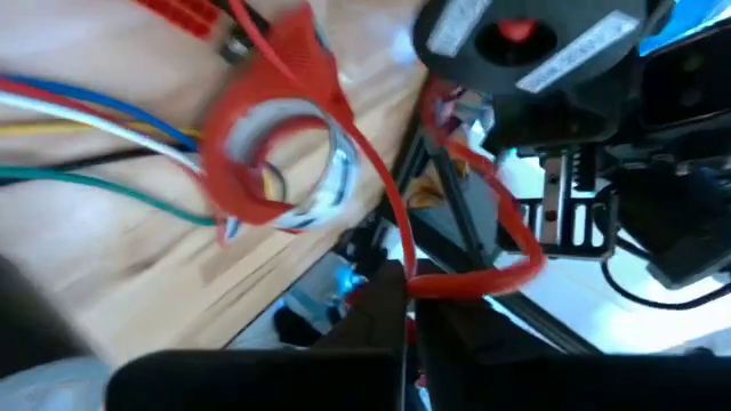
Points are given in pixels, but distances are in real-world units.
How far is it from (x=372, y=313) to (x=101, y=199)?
204 millimetres

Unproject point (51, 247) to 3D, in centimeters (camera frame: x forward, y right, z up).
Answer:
(19.8, -17.2, -2.1)

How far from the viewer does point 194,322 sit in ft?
1.292

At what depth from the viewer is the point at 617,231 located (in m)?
0.182

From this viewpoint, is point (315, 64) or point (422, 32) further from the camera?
point (315, 64)

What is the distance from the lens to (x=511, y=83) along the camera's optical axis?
135mm

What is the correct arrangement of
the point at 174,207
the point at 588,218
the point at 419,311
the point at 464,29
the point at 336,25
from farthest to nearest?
the point at 336,25
the point at 174,207
the point at 588,218
the point at 464,29
the point at 419,311

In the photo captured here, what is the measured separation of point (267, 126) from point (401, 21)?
0.189 metres

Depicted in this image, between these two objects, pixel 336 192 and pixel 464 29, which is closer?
pixel 464 29

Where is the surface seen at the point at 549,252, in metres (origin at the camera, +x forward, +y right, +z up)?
(0.190, 0.094, -0.023)

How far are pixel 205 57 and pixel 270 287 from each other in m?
0.373

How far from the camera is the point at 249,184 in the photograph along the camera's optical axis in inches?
9.58

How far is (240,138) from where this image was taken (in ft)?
0.781

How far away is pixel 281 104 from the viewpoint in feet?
0.753

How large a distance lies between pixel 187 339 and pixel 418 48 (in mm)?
406

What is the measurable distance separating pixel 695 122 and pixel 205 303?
41.3cm

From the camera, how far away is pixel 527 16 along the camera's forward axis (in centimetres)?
10.4

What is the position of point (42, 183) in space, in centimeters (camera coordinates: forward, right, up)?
(17.3, -15.4, 1.2)

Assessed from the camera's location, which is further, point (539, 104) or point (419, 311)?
point (539, 104)

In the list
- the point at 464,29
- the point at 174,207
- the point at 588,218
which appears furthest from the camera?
the point at 174,207

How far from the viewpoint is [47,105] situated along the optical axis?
5.74 inches

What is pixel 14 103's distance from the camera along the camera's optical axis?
0.138 meters

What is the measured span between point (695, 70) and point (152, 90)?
267 mm
